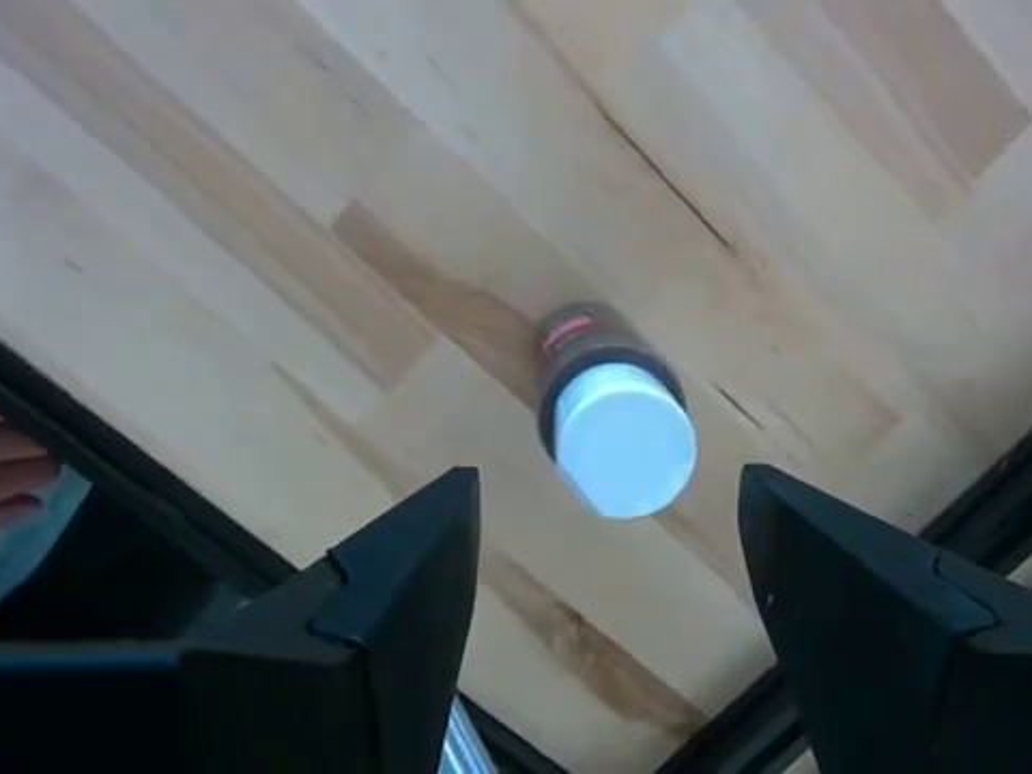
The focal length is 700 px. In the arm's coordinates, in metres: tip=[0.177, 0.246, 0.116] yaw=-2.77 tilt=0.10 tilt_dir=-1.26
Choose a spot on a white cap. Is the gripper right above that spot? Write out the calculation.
White cap: pixel (622, 426)
Where the gripper would land: (613, 446)
Error right in the picture ≈ 0.001 m
Error up in the picture ≈ 0.004 m
Picture right, in the arm's axes = (cos(yaw), sin(yaw)) = (cos(-2.77), sin(-2.77)) = (-0.932, -0.363)
Picture up, in the arm's axes = (-sin(yaw), cos(yaw)) = (0.363, -0.932)
Move = error right · picture right + error up · picture up = 0.001 · (-0.932, -0.363) + 0.004 · (0.363, -0.932) = (0.001, -0.004) m
Goal = tip + move = (0.177, 0.246) + (0.001, -0.004) = (0.178, 0.242) m
Distance to move = √(0.001² + (-0.004)²) = 0.004 m
Lined up (within 0.02 m)? 0.004 < 0.02, so yes
